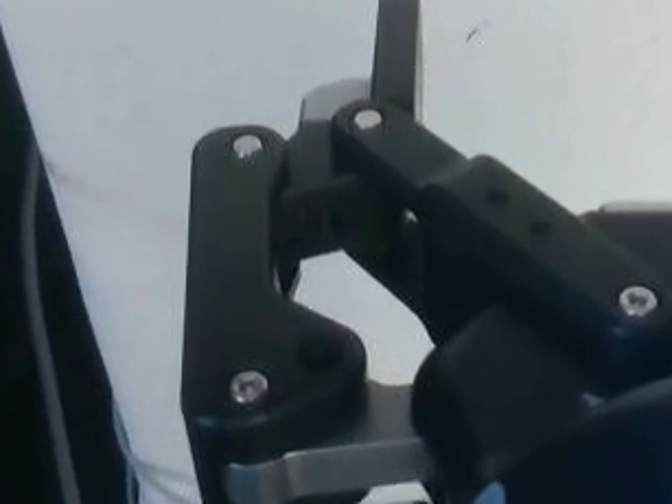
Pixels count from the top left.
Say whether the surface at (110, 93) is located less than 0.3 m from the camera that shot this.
no
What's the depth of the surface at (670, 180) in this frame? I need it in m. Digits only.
0.648
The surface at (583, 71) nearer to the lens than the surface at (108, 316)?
yes
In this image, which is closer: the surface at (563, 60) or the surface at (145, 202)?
surface at (563, 60)
